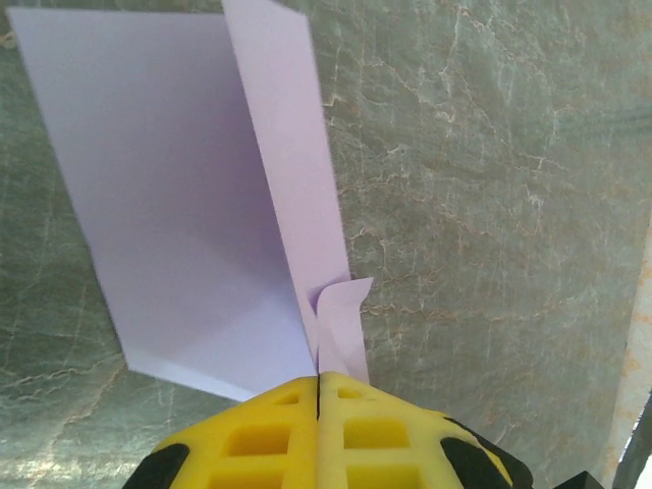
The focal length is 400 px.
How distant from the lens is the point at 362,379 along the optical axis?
0.192m

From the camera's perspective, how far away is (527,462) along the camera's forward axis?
0.335m

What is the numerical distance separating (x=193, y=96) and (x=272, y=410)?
0.101 meters

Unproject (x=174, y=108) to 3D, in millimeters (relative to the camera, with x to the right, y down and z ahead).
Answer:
(-46, -43, 125)

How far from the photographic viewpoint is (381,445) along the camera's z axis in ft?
0.238

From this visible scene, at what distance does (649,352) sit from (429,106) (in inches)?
24.75

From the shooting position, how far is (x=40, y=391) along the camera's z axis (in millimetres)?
109

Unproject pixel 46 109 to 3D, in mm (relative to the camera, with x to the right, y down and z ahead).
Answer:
(-73, -36, 105)

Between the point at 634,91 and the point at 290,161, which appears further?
the point at 634,91

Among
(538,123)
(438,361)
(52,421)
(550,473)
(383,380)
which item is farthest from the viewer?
(550,473)

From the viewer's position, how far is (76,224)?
0.112 metres

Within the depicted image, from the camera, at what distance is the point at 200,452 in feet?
0.197

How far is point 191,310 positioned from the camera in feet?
0.442

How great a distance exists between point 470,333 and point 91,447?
8.44 inches

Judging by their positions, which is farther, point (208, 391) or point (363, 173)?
point (363, 173)

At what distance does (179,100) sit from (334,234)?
0.081m

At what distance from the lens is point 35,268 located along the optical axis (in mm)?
106

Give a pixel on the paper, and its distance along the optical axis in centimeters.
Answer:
(173,194), 12.8 centimeters
